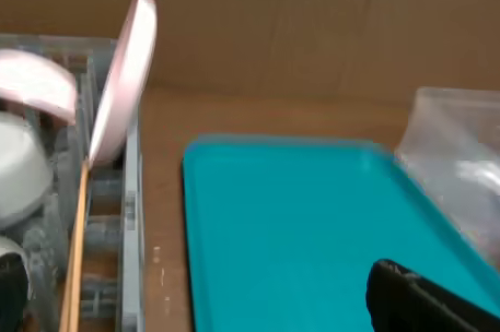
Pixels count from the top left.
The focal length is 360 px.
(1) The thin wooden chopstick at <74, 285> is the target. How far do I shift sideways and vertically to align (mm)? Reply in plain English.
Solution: Along its own axes, the gripper should go toward the thin wooden chopstick at <74, 285> by 93 mm left and 139 mm down.
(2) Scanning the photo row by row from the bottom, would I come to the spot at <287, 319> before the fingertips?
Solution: Yes.
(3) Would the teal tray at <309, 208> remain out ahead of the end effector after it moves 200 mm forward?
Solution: yes
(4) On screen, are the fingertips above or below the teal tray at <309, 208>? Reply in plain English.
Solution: The fingertips appear below the teal tray at <309, 208> in the frame.
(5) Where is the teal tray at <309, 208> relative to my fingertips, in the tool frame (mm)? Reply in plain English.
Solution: In the tool frame, the offset from the fingertips to the teal tray at <309, 208> is 129 mm right, 175 mm down and 274 mm forward.
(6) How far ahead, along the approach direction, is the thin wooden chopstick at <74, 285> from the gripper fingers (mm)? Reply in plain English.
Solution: The approach depth from the fingertips to the thin wooden chopstick at <74, 285> is about 124 mm.
